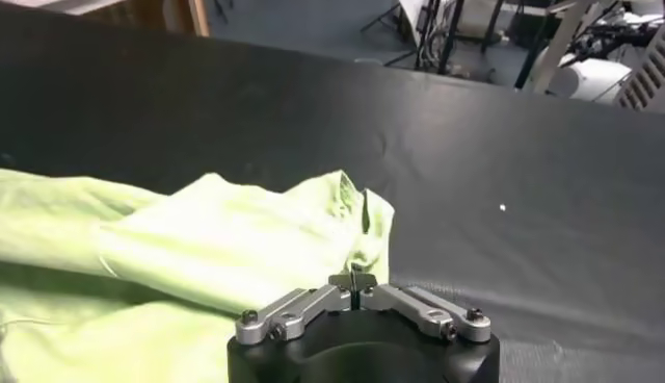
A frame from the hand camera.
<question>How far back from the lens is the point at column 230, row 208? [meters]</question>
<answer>0.259 meters</answer>
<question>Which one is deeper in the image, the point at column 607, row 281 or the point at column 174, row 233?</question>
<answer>the point at column 607, row 281</answer>
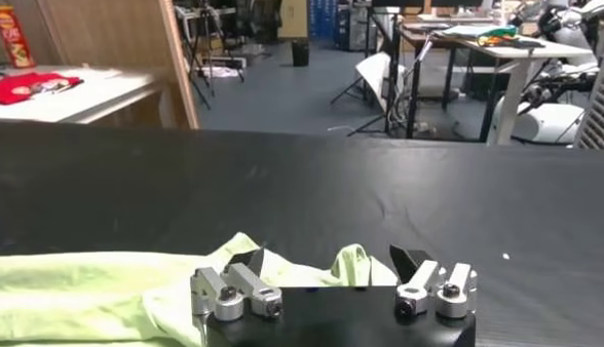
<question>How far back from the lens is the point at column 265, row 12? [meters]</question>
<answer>6.648 meters</answer>
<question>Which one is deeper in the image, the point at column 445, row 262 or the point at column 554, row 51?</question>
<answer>the point at column 554, row 51</answer>
